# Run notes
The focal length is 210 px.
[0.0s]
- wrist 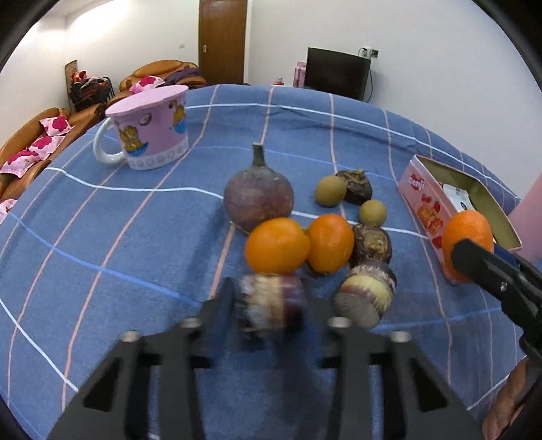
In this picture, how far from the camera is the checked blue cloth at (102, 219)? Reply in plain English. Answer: Roughly 0.150m.
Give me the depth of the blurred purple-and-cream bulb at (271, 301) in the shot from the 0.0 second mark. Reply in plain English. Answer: Looks like 0.093m.
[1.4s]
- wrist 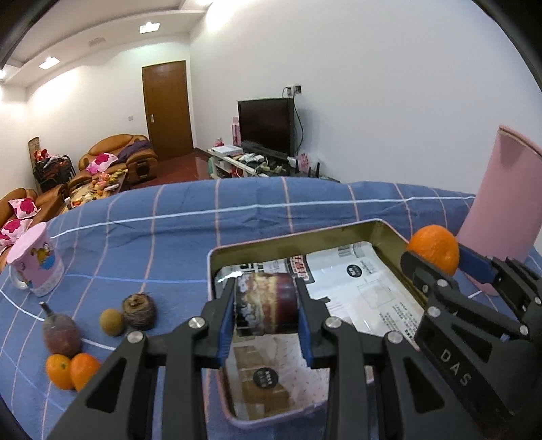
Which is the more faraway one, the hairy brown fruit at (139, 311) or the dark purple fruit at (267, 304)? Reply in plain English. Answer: It's the hairy brown fruit.
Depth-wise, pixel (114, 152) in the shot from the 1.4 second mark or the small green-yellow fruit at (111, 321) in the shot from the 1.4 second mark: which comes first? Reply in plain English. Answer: The closer one is the small green-yellow fruit at (111, 321) in the shot from the 1.4 second mark.
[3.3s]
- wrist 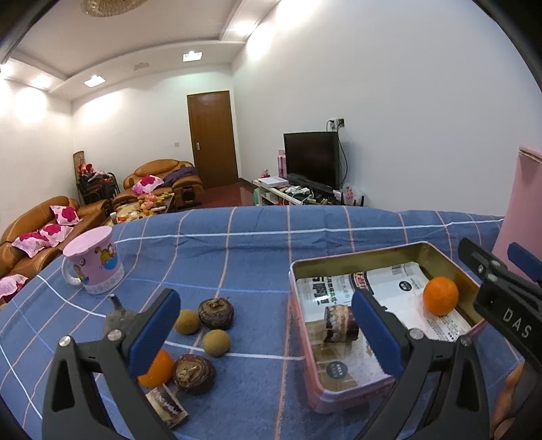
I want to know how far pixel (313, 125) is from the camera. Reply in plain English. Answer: Somewhere near 1.729m.
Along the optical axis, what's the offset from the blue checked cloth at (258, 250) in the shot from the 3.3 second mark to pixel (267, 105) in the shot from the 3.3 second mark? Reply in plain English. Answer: Roughly 2.163m farther from the camera.
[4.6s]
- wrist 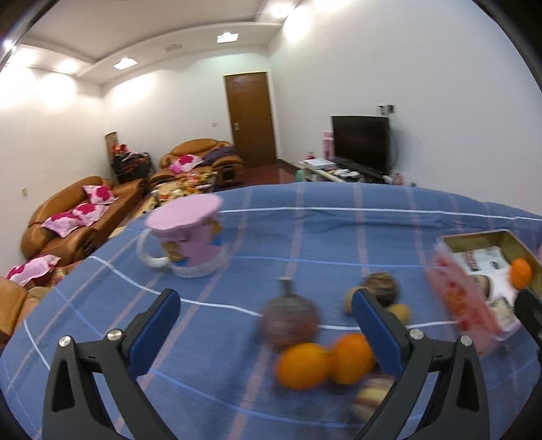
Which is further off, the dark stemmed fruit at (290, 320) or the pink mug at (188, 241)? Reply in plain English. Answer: The pink mug is further.
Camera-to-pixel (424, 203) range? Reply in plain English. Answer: Looks like 0.249m.
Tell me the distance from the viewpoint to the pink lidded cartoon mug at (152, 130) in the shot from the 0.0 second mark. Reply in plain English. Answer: Roughly 0.174m.
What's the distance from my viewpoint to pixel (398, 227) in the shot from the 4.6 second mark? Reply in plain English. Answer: It's 0.253m away.
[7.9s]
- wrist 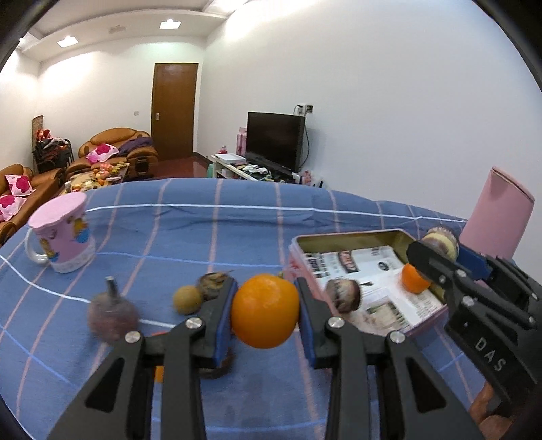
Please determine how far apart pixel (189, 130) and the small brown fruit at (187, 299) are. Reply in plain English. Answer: 4.379m or so.
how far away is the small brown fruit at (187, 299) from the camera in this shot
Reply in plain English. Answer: Estimated at 0.172m.
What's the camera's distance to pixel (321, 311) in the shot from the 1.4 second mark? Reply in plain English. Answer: About 0.086m.
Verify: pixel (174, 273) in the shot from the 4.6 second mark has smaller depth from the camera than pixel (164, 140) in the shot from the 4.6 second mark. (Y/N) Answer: Y.
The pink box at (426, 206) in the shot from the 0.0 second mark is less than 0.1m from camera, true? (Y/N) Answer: N.
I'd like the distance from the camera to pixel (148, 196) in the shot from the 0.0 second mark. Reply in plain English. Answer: Pixel (148, 196) in the shot from the 0.0 second mark sits about 0.171m away.
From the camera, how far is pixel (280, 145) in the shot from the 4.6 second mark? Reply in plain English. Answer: Looks like 4.008m.
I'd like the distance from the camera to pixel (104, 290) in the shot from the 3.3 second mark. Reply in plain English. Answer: It's 0.247m away.
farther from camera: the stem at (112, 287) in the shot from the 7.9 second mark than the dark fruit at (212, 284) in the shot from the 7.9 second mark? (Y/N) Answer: N.
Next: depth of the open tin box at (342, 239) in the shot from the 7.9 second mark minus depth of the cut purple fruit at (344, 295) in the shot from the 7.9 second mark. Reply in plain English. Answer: By about 0.076m.
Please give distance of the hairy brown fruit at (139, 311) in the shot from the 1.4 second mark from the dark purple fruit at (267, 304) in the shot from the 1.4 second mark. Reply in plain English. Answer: That's roughly 0.141m.
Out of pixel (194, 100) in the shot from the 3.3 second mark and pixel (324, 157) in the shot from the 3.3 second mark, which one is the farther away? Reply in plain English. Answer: That's pixel (194, 100) in the shot from the 3.3 second mark.
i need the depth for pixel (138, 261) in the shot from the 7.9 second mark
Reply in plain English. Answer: I'd estimate 0.224m.
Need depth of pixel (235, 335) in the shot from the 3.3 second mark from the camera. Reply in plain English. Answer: Somewhere near 0.189m.
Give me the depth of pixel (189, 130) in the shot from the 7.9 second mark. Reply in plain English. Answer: Somewhere near 3.709m.
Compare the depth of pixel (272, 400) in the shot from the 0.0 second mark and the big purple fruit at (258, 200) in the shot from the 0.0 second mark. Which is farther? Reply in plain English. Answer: That's the big purple fruit at (258, 200) in the shot from the 0.0 second mark.
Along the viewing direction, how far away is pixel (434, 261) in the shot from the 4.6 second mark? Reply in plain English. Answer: That's 0.186m.
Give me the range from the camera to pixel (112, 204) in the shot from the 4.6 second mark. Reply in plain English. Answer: Pixel (112, 204) in the shot from the 4.6 second mark sits about 2.156m away.
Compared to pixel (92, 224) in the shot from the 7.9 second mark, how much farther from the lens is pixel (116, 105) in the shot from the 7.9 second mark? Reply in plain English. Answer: About 2.265m further away.
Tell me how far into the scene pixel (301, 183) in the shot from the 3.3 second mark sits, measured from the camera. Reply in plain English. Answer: Approximately 1.861m.
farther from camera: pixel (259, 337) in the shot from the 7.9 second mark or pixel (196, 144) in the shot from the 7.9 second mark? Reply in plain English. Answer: Pixel (196, 144) in the shot from the 7.9 second mark is farther.
